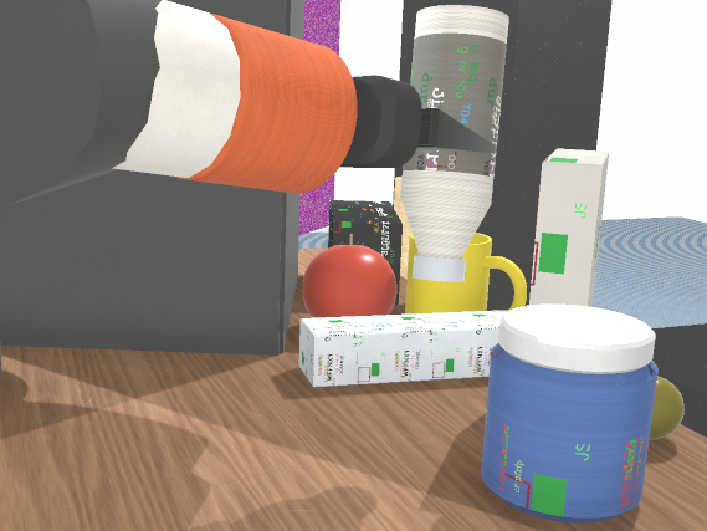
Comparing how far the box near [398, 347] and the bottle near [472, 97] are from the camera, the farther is the box.
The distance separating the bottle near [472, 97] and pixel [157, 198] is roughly 27 cm.
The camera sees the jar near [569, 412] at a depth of 45 cm.
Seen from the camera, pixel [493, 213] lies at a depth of 189 cm.
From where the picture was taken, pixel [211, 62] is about 36 cm away.
